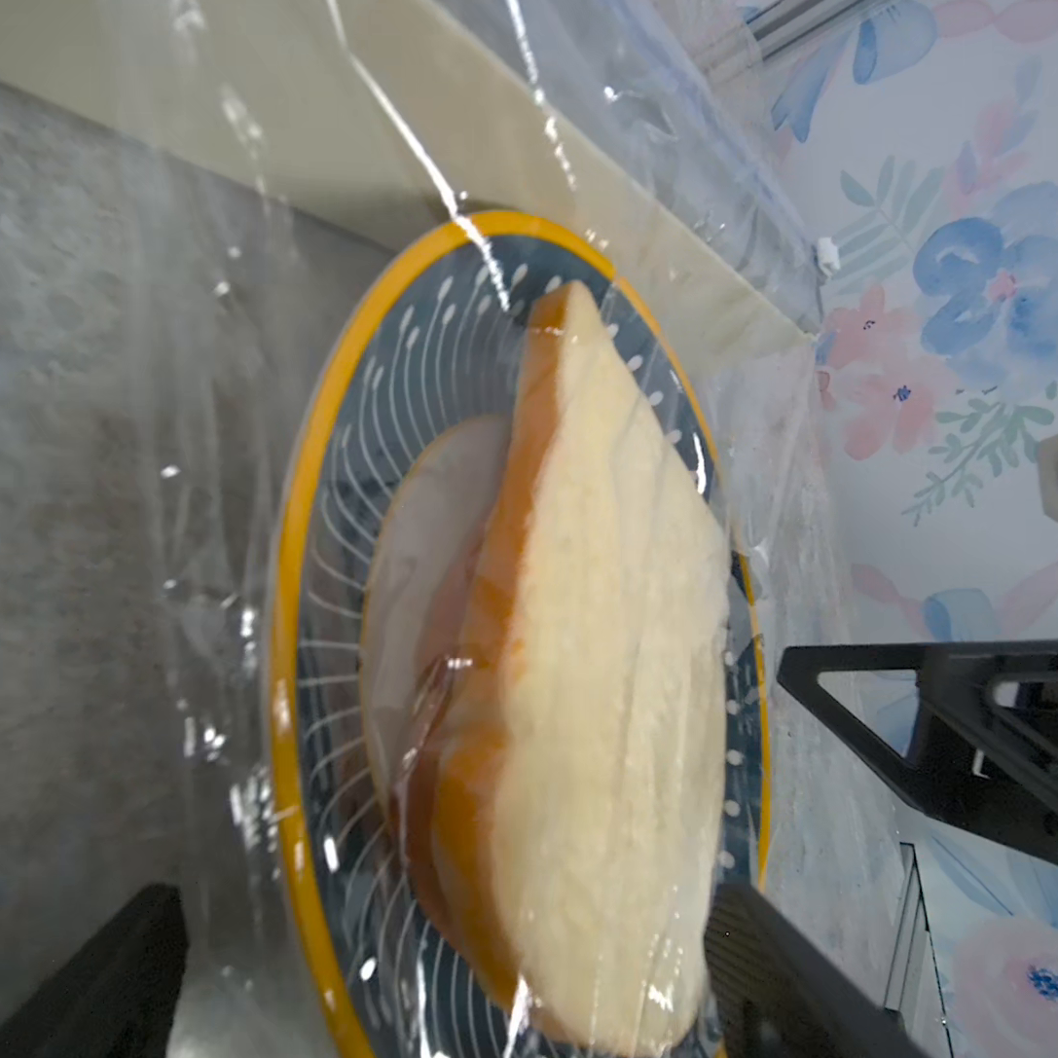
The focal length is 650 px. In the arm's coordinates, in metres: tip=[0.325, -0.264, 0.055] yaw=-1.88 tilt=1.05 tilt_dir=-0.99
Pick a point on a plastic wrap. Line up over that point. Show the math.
Plastic wrap: pixel (455, 921)
Spot straight below the gripper: (382, 889)
Offset right in the image ≈ 0.012 m
Offset up in the image ≈ -0.006 m
Image right, in the arm's axes = (cos(yaw), sin(yaw)) = (cos(-1.88), sin(-1.88)) = (-0.304, -0.953)
Image up, in the arm's axes = (-sin(yaw), cos(yaw)) = (0.953, -0.304)
Move = offset right × image right + offset up × image up = 0.012 × (-0.304, -0.953) + (-0.006) × (0.953, -0.304) = (-0.009, -0.010) m
Goal = tip + move = (0.325, -0.264) + (-0.009, -0.010) = (0.316, -0.274) m
Distance to move = √((-0.009)² + (-0.010)²) = 0.013 m
Lined up before the move (within 0.02 m)? 0.013 < 0.02, so yes
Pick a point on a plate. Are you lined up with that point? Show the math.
Plate: pixel (428, 352)
Spot straight below the gripper: (382, 889)
Offset right in the image ≈ 0.006 m
Offset up in the image ≈ 0.091 m
Image right, in the arm's axes = (cos(yaw), sin(yaw)) = (cos(-1.88), sin(-1.88)) = (-0.304, -0.953)
Image up, in the arm's axes = (-sin(yaw), cos(yaw)) = (0.953, -0.304)
Move = offset right × image right + offset up × image up = 0.006 × (-0.304, -0.953) + 0.091 × (0.953, -0.304) = (0.085, -0.033) m
Goal = tip + move = (0.325, -0.264) + (0.085, -0.033) = (0.410, -0.297) m
Distance to move = √(0.085² + (-0.033)²) = 0.091 m
Lined up (within 0.02 m)? 0.091 ≥ 0.02, so no
